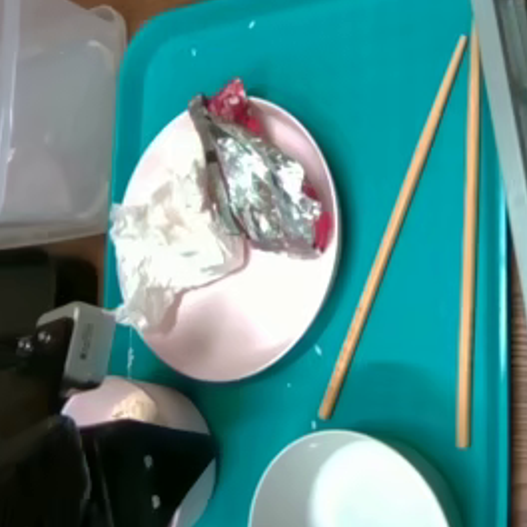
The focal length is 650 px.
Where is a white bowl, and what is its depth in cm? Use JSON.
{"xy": [348, 522], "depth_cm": 36.9}
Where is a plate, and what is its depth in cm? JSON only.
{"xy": [244, 318], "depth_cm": 42.5}
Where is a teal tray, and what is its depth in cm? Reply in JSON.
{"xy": [334, 38], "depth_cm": 42.1}
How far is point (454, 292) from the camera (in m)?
0.361
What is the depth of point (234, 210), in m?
0.374
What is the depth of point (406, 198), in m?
0.379
